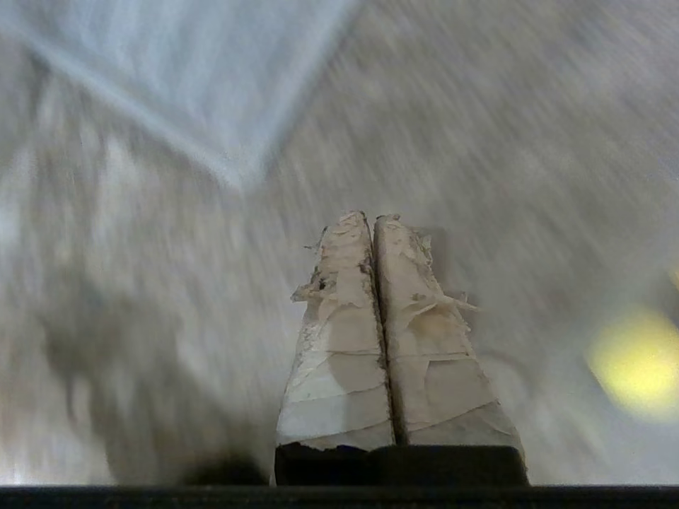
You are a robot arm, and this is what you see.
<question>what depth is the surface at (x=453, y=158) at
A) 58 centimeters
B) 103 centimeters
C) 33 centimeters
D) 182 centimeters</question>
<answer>C</answer>
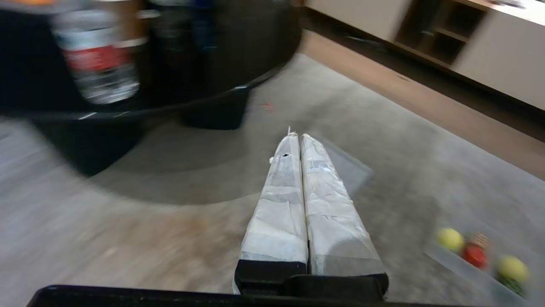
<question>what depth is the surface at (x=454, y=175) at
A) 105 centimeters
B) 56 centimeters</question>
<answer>A</answer>
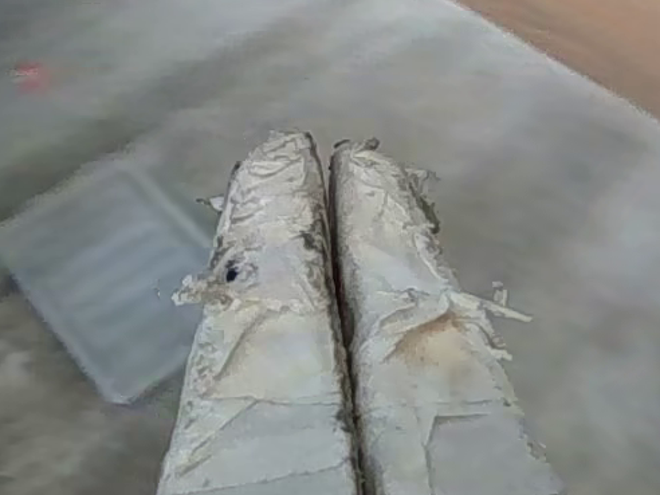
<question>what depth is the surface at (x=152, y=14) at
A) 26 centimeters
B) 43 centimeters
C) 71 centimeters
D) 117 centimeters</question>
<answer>D</answer>
